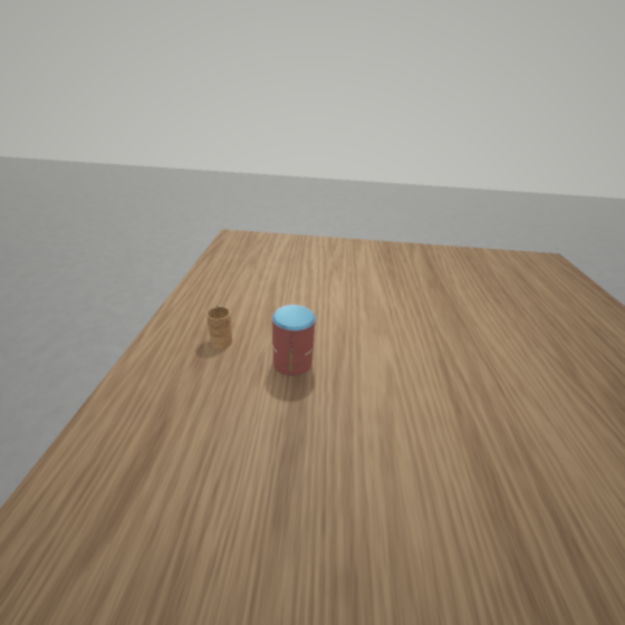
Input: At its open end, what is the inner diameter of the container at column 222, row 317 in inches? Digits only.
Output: 1.6
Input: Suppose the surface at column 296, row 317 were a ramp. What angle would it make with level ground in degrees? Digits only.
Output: 0
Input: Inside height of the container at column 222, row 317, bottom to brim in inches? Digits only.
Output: 2.7
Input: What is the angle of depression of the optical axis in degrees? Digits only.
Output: 33
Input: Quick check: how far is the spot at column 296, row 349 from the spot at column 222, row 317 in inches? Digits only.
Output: 7.4
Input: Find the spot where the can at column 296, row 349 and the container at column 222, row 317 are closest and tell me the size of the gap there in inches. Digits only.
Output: 3.7
